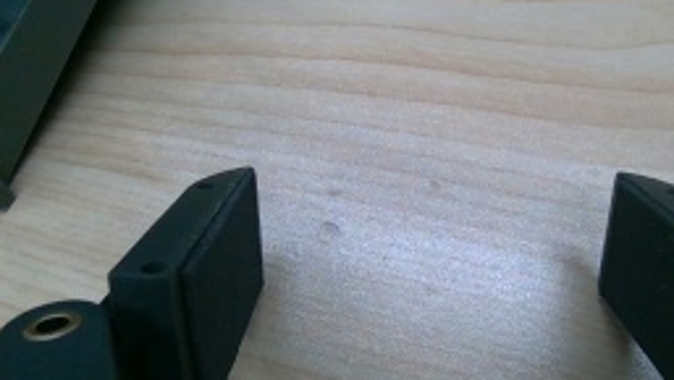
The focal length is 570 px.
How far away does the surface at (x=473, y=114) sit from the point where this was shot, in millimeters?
122 mm or so.
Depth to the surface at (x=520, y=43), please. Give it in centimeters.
Close to 13.1 cm.
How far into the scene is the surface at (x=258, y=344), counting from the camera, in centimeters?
It's roughly 10.2 cm from the lens.
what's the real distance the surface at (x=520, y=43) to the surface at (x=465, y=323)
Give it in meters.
That's roughly 0.069 m.
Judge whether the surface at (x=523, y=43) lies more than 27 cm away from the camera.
No.
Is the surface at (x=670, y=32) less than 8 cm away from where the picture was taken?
No.
